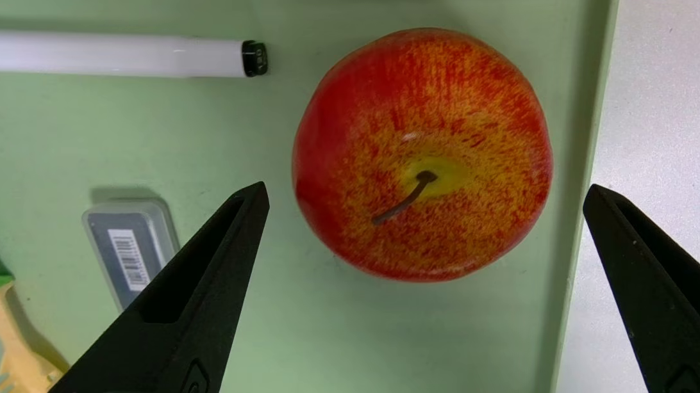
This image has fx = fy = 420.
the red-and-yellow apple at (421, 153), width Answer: I'd estimate 7.2 centimeters.
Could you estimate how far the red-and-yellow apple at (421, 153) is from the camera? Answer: Somewhere near 10.7 centimeters.
